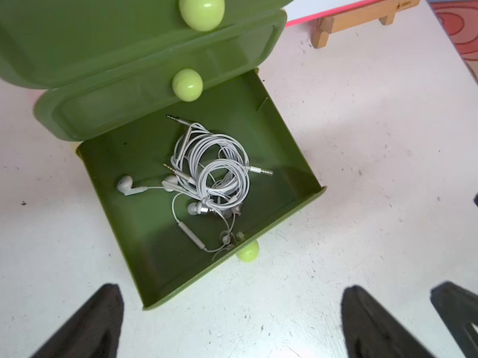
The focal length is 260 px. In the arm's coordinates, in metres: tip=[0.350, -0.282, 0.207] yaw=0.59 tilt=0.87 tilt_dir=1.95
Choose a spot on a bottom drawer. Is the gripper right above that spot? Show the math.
Bottom drawer: pixel (235, 109)
Spot straight below the gripper: (197, 278)
Offset right in the picture ≈ 0.042 m
Offset up in the picture ≈ 0.184 m
Picture right, in the arm's axes = (cos(yaw), sin(yaw)) = (cos(0.59), sin(0.59)) = (0.831, 0.556)
Picture up, in the arm's axes = (-sin(yaw), cos(yaw)) = (-0.556, 0.831)
Move = offset right * picture right + offset up * picture up = 0.042 * (0.831, 0.556) + 0.184 * (-0.556, 0.831) = (-0.067, 0.176) m
New position = tip + move = (0.350, -0.282) + (-0.067, 0.176) = (0.283, -0.106) m
Length of the move = sqrt((-0.067)^2 + 0.176^2) = 0.188 m
Lined up (within 0.02 m)? 0.188 >= 0.02, so no
